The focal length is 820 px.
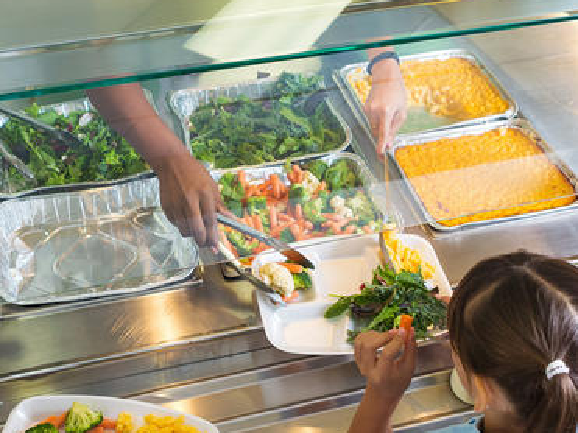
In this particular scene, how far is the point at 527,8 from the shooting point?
4.63 feet

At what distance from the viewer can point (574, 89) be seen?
1747 millimetres

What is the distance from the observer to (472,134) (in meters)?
1.82

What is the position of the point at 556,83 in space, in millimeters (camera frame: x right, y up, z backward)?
(586, 292, -1763)

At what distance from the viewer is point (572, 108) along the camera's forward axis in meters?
1.77

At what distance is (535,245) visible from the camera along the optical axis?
75.4 inches

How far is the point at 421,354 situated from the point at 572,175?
59cm

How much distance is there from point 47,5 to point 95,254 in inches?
19.3

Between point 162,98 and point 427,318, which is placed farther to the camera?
point 427,318

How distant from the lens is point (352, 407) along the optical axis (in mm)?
1687

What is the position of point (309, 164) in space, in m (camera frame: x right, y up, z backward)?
(0.04, 0.10, -1.65)

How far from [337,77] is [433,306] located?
0.56 meters

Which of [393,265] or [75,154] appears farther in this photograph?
[393,265]

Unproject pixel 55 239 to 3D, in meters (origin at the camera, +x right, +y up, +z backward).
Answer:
(-0.46, -0.04, -1.67)

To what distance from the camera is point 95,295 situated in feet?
5.57

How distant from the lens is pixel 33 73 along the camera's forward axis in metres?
1.29

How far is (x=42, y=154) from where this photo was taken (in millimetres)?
1550

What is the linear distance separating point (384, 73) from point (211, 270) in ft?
2.03

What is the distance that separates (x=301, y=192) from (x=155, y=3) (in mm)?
458

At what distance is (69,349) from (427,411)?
75cm

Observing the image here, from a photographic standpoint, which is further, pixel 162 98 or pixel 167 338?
pixel 167 338
